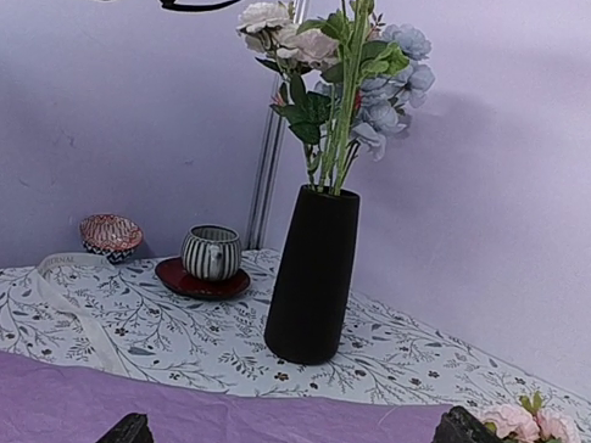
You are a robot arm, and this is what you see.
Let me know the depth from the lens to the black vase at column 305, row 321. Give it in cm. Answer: That's 48.0 cm.
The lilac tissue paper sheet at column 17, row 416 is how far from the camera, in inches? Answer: Roughly 11.4 in.
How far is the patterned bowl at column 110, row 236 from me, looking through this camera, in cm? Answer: The camera is 68.5 cm from the patterned bowl at column 110, row 236.
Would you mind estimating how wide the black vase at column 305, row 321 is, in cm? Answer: Close to 8.6 cm.
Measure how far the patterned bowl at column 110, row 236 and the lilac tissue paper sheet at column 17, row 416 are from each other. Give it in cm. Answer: 42.9 cm or so.
